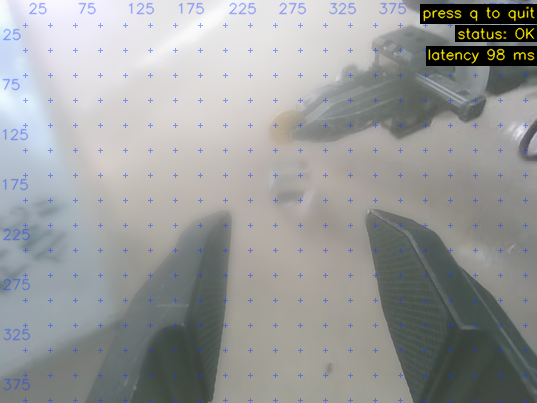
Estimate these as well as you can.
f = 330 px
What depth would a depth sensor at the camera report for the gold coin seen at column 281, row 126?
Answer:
23.3 cm
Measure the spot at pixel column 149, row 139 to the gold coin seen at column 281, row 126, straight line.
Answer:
10.8 cm
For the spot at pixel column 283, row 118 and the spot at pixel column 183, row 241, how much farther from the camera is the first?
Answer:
15.1 cm
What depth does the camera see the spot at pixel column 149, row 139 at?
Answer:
26.1 cm
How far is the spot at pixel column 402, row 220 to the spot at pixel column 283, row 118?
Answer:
15.6 cm
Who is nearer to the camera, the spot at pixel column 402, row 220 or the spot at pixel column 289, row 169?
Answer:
the spot at pixel column 402, row 220
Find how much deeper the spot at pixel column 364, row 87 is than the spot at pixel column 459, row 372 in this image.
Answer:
16.1 cm
